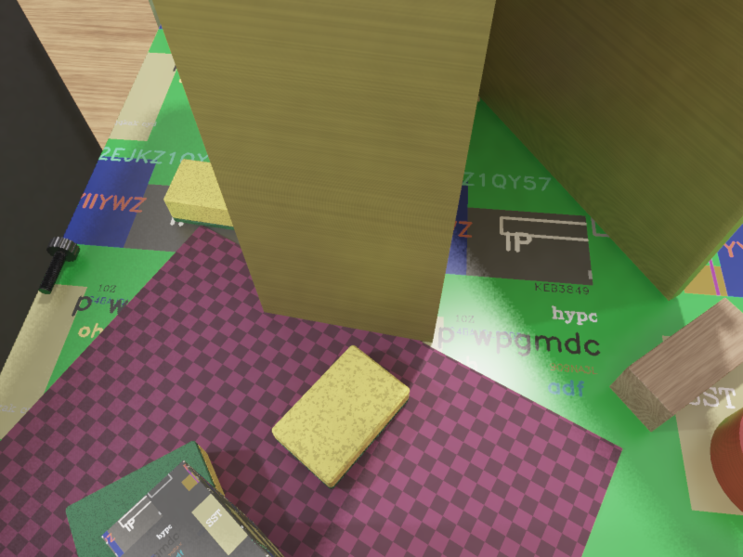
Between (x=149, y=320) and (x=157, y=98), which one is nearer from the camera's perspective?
(x=149, y=320)

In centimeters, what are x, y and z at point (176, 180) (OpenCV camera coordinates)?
(-20.5, -10.3, 61.5)

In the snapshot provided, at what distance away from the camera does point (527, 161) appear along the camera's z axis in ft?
2.21

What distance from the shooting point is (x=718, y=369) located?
1.605ft

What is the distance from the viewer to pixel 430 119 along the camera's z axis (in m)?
0.32

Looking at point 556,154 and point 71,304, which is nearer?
point 71,304

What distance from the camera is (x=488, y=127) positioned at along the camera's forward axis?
0.70m

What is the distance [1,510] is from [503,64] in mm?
645

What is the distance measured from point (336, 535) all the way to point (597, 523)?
21.1 cm

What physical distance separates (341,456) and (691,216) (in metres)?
0.36

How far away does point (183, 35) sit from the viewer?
306 mm

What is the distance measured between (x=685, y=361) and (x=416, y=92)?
1.144 feet

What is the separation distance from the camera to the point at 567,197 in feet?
2.12

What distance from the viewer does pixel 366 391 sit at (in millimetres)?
504

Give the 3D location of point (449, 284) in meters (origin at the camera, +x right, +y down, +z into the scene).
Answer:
(0.079, 0.006, 0.590)

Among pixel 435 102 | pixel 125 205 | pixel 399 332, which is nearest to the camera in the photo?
pixel 435 102

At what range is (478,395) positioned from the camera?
1.730ft

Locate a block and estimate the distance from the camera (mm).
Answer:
(683, 365), 492 mm
